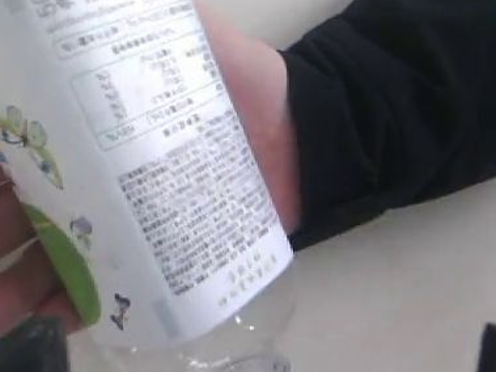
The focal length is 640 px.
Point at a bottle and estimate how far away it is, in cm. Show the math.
Pixel: (121, 134)
Endpoints: (39, 237), (251, 148)
Size in the image = √((251 − 39)² + (237 − 148)²) = 230 px
True size ≈ 5.9 cm
Depth = focal length × true size / size in the image = 640 × 5.9 / 230 = 16.4 cm
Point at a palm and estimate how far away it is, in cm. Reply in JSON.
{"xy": [251, 108], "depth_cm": 21.8}
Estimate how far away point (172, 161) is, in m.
0.16
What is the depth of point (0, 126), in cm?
15.3
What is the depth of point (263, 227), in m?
0.17
